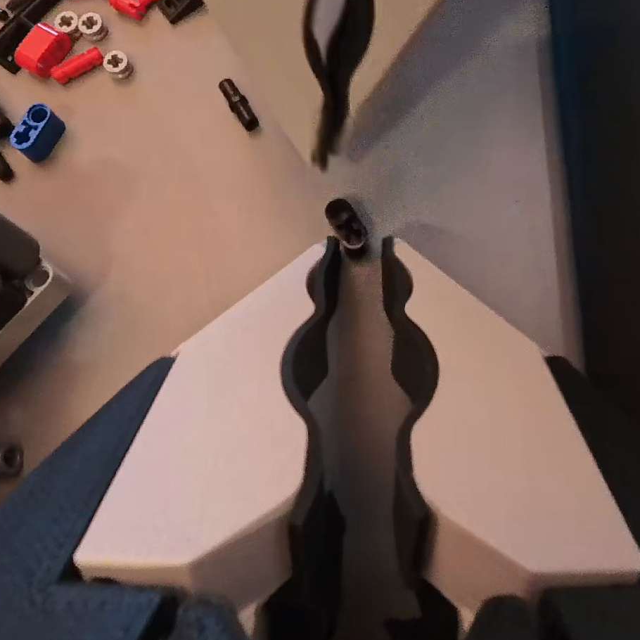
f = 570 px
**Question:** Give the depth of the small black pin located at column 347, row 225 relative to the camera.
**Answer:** roughly 0.148 m

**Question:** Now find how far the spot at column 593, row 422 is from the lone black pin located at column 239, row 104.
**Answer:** roughly 0.129 m

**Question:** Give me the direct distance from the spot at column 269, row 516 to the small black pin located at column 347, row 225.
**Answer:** roughly 0.093 m

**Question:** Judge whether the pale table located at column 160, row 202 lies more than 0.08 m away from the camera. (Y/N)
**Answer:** Y

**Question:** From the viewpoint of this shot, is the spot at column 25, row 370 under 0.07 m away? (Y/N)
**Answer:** N

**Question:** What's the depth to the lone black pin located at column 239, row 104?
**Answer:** roughly 0.163 m

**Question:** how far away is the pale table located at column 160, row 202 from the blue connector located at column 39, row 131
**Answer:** roughly 0.039 m

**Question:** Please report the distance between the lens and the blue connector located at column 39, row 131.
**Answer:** roughly 0.164 m

